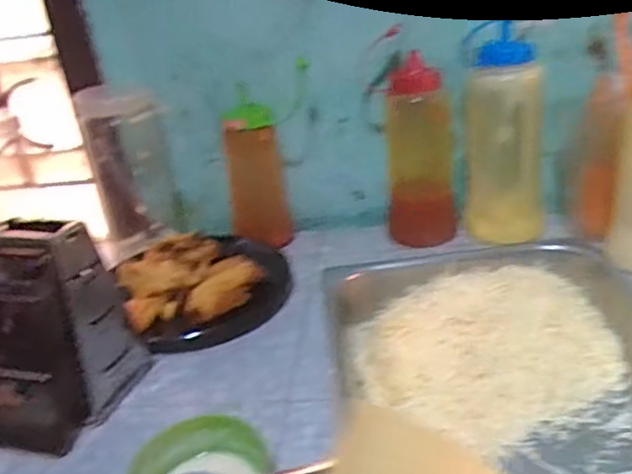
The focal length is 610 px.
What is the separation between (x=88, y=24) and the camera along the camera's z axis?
2.395 feet

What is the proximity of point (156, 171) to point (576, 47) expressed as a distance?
1.742 ft

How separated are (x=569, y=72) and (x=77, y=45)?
23.12 inches

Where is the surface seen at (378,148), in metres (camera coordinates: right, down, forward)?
(0.082, -0.117, 0.806)

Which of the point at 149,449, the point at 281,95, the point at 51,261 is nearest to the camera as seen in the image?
the point at 149,449

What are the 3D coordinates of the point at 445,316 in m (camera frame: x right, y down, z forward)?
(0.107, 0.066, 0.509)

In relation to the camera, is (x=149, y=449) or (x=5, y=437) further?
(x=5, y=437)

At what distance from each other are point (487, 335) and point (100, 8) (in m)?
0.571

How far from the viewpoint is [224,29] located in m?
0.768

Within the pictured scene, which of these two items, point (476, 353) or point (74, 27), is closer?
point (476, 353)

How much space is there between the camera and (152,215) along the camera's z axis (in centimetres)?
79.0

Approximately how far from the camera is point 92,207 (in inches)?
31.14

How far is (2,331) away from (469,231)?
51.1 cm

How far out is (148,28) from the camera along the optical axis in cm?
73.9

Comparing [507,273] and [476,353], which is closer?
[476,353]

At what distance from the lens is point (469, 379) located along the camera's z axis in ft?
1.560

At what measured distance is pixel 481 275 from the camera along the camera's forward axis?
0.561 metres

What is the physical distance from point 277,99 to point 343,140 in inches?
4.58

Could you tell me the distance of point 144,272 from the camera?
682 millimetres

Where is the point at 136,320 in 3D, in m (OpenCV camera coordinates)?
(-0.172, 0.080, 0.586)

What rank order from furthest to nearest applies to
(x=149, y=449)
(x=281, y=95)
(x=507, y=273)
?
(x=281, y=95)
(x=507, y=273)
(x=149, y=449)

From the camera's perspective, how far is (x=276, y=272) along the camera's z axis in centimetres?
69.2

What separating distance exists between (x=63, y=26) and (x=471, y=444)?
634mm
